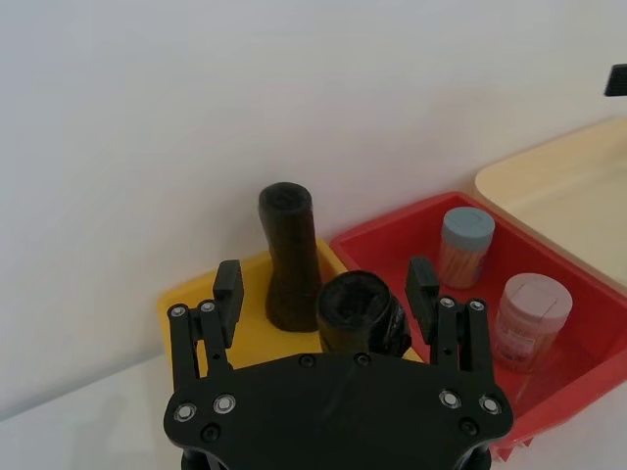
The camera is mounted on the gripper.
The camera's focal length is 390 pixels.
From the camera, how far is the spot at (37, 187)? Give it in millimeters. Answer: 266 millimeters
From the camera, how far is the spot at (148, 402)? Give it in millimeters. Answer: 362 millimeters
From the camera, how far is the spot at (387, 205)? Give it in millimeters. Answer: 446 millimeters
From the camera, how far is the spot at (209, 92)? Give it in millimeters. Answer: 291 millimeters
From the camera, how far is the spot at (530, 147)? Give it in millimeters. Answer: 505 millimeters
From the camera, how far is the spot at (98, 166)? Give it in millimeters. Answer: 279 millimeters
